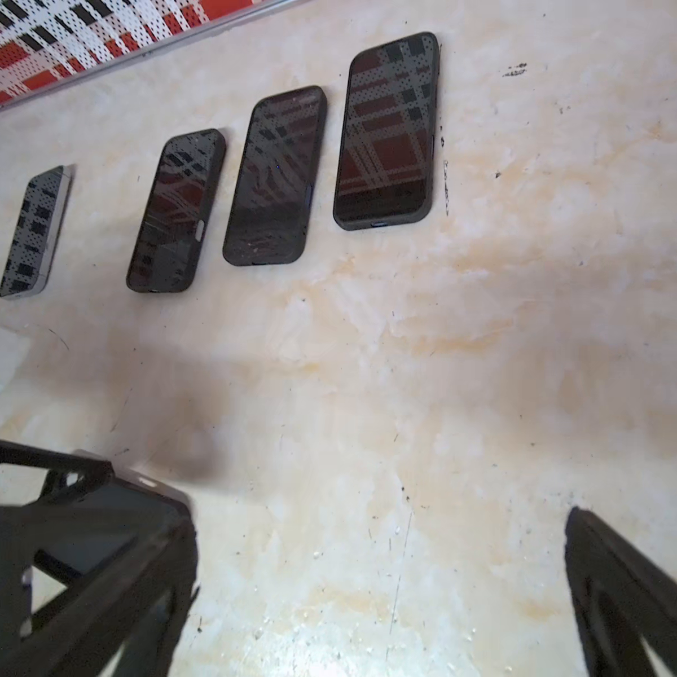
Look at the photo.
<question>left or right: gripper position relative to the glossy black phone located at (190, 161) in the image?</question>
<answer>right</answer>
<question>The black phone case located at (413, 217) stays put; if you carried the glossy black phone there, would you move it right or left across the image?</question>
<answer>right</answer>
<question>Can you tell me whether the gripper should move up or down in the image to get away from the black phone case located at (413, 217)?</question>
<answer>down</answer>
